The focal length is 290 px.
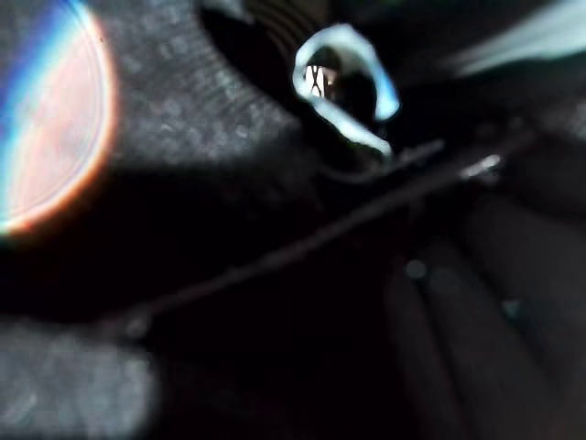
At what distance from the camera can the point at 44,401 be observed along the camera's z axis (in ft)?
0.219

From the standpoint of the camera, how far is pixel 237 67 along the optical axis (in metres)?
0.097

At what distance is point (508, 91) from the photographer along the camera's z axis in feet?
0.227

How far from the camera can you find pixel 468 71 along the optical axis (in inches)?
2.78

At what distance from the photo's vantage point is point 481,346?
0.200ft

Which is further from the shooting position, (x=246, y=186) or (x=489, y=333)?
(x=246, y=186)

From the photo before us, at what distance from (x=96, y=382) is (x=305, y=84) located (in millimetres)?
102

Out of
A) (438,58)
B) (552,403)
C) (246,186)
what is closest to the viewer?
(552,403)

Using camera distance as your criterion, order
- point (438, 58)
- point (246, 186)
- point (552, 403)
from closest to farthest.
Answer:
point (552, 403) → point (438, 58) → point (246, 186)

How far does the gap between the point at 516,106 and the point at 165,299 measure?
105mm

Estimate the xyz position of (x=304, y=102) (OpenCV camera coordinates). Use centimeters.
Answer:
(0.2, -4.6, 9.9)

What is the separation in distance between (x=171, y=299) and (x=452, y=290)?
0.076 m

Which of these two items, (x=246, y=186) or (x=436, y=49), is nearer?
(x=436, y=49)

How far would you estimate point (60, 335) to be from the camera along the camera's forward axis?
0.247 ft

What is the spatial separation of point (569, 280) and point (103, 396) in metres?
0.109

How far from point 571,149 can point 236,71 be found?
0.097 metres

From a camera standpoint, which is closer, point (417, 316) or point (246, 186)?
point (417, 316)

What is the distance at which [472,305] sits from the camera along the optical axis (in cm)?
6.6

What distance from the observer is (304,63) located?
92mm

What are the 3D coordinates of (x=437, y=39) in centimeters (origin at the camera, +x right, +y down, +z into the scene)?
(3.3, -4.8, 6.9)

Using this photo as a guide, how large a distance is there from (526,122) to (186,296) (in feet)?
0.342

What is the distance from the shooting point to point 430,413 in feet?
0.198

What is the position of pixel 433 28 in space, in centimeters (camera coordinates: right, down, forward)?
(3.2, -4.9, 6.8)
